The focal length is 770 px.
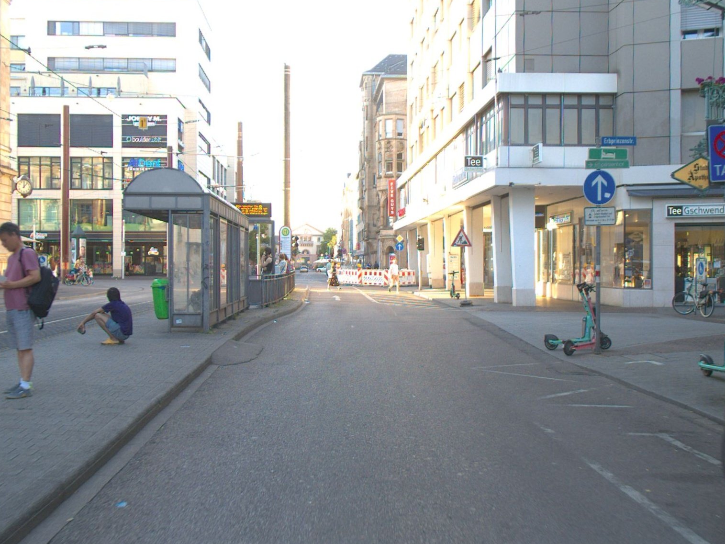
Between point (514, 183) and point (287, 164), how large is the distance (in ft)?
71.0

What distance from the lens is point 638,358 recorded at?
1290 cm

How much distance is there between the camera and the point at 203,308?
14833 mm

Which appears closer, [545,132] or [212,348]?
[212,348]

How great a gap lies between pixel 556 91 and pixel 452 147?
1100 centimetres

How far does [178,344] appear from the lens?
12.7 meters

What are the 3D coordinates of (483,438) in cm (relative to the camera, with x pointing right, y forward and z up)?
(109, 700, -143)

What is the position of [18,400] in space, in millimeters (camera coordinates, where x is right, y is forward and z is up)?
(-3307, 7390, -1180)

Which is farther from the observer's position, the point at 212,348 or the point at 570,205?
the point at 570,205

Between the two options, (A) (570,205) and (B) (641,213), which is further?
(A) (570,205)

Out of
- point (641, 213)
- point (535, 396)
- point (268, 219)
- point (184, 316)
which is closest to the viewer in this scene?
point (535, 396)

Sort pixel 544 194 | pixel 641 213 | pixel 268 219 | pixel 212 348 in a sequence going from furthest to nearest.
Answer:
pixel 544 194 > pixel 641 213 > pixel 268 219 > pixel 212 348

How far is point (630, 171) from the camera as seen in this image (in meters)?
26.9

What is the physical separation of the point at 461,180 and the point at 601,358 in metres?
21.4

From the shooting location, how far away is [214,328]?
15075mm

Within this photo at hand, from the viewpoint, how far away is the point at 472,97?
124 ft

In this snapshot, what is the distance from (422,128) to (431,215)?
11.7m

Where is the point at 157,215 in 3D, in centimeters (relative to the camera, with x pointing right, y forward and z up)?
(-464, 1740, 121)

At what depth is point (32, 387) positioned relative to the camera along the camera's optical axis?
767cm

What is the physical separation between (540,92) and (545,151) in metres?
2.07

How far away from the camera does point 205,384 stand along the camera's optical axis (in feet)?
32.1

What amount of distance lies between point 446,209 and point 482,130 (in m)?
9.48

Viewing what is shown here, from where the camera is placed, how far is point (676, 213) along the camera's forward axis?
26831mm
